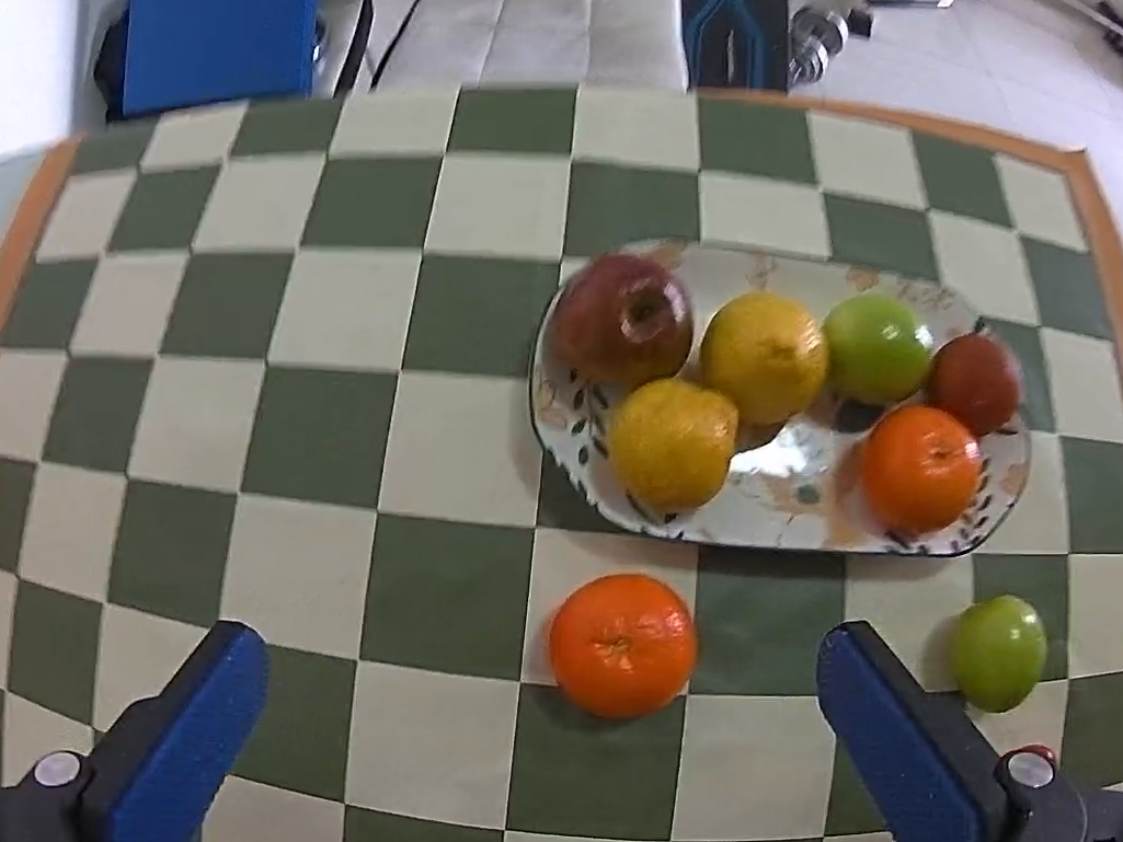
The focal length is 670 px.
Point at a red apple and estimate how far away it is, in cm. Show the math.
Pixel: (620, 325)
Endpoints: (552, 319), (691, 319)
Span in the image = 691 - 552 = 139 px
True span ≈ 6.2 cm
Distance = focal length × true span / span in the image = 670 × 6.2 / 139 = 29.9 cm
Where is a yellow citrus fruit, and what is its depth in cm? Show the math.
Pixel: (760, 355)
Endpoints: (718, 310), (812, 399)
Span in the image = √((812 - 718)² + (399 - 310)²) = 129 px
True span ≈ 5.8 cm
Distance = focal length × true span / span in the image = 670 × 5.8 / 129 = 30.1 cm
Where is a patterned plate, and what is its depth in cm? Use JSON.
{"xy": [791, 494], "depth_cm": 31.5}
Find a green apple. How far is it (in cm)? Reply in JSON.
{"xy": [998, 636], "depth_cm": 25.7}
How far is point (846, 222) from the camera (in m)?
0.374
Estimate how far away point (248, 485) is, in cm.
33.4
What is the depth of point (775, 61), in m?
1.196
